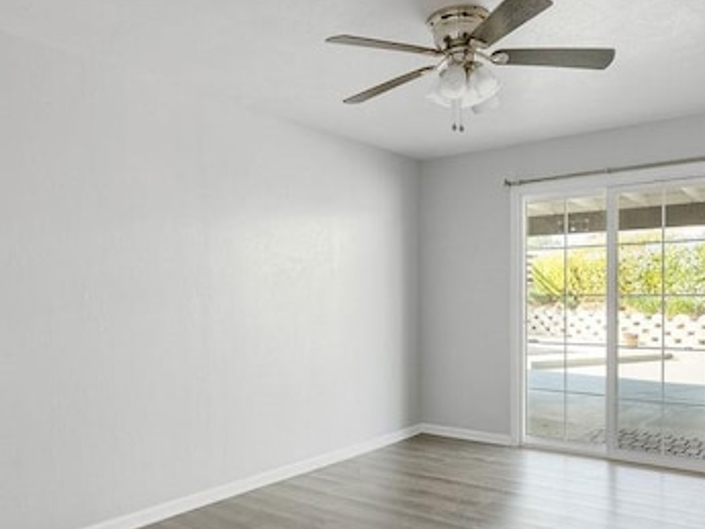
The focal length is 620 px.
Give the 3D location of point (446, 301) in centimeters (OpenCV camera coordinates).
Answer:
(88, 35, 564)

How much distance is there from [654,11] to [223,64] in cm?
218

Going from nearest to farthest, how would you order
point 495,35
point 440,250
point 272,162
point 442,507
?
point 495,35
point 442,507
point 272,162
point 440,250

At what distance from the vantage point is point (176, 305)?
377cm

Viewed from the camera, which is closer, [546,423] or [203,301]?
[203,301]

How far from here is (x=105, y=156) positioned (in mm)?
3465

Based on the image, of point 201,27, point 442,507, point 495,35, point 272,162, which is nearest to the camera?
point 495,35

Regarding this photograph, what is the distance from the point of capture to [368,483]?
418 centimetres

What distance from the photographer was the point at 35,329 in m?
3.14

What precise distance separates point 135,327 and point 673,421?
385 cm

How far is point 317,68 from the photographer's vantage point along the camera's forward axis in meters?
3.51

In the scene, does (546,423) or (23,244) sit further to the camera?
(546,423)

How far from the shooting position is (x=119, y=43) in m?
3.23

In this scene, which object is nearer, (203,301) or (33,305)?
(33,305)

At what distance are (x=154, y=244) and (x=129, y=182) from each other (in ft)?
1.22

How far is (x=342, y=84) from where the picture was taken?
12.3 feet

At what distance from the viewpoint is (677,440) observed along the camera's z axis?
4469 mm

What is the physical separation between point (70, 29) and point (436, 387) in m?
4.08

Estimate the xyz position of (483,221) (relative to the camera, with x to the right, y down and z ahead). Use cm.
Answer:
(117, -37, 544)

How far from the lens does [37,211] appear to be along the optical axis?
10.4ft

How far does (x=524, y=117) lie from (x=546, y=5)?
8.11 ft

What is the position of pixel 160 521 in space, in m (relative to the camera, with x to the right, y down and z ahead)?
(-1.11, 1.50, 3.54)

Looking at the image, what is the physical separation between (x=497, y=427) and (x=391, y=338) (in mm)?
1214
